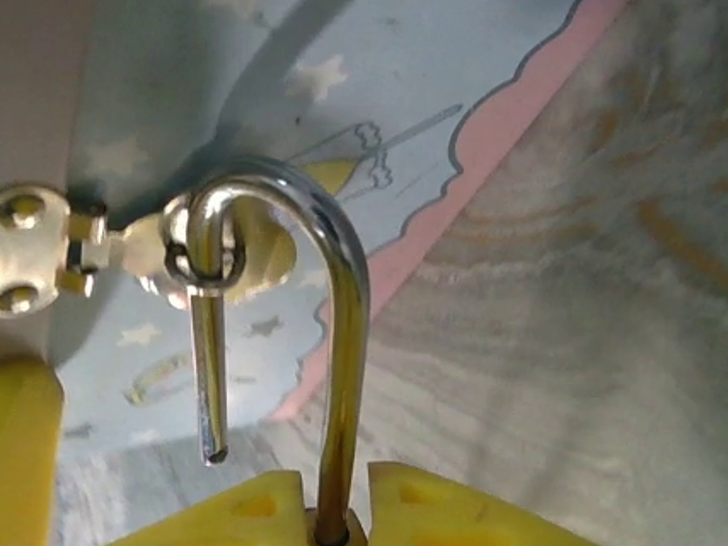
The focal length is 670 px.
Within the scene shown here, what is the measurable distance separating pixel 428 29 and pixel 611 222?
1.32 inches

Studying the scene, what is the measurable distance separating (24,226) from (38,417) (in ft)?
0.115

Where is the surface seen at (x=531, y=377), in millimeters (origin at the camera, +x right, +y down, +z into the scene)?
(24, 15, 96)

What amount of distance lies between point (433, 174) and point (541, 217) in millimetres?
16

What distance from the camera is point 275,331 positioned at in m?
0.119

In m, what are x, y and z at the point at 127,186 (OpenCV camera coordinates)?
(-0.026, -0.009, 0.070)

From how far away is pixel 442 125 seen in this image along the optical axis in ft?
0.276

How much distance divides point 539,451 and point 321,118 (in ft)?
0.185

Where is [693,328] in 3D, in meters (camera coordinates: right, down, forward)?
(0.036, 0.006, 0.075)

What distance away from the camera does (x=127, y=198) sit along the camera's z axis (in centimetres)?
7.2

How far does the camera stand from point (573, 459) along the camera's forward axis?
0.091 metres

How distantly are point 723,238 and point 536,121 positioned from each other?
0.030m

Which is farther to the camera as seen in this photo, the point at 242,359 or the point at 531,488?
the point at 242,359

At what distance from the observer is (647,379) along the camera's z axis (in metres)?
0.081

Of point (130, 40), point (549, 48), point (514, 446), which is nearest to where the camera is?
point (130, 40)

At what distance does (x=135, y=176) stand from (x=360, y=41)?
28 mm

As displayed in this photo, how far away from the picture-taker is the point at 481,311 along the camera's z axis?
0.104m

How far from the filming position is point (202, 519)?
7.6 centimetres

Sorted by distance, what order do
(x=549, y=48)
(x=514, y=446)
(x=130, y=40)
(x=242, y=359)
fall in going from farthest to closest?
(x=242, y=359) → (x=514, y=446) → (x=549, y=48) → (x=130, y=40)

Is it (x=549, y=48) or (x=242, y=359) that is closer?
(x=549, y=48)

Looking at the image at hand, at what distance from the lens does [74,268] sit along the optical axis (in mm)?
77

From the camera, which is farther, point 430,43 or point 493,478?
point 493,478

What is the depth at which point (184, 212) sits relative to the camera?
7.4 centimetres
